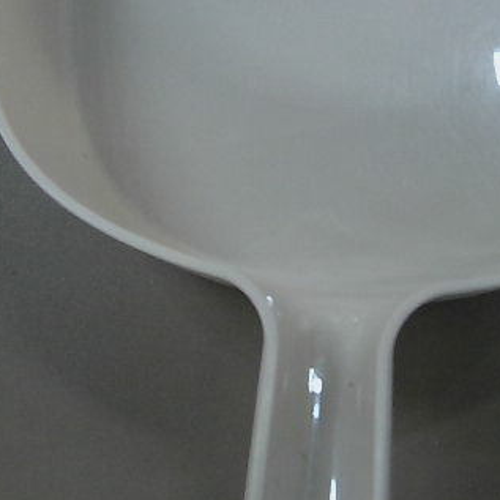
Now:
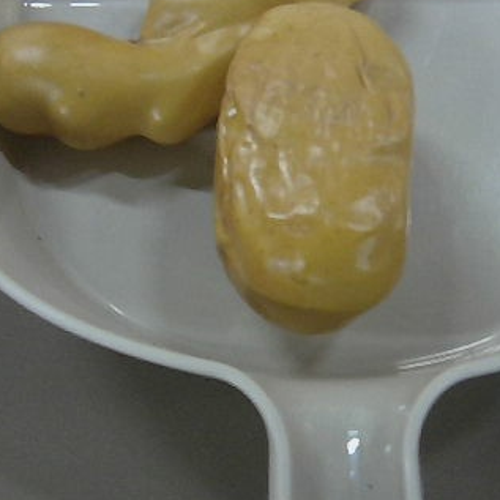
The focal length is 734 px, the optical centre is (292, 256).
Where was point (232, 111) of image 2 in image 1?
moved
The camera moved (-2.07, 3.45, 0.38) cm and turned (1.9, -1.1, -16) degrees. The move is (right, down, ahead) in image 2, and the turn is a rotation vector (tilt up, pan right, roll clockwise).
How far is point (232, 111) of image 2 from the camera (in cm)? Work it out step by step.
Same point in image 1: it moved, so can't triangulate
Depth by eye ≈ 18.9 cm
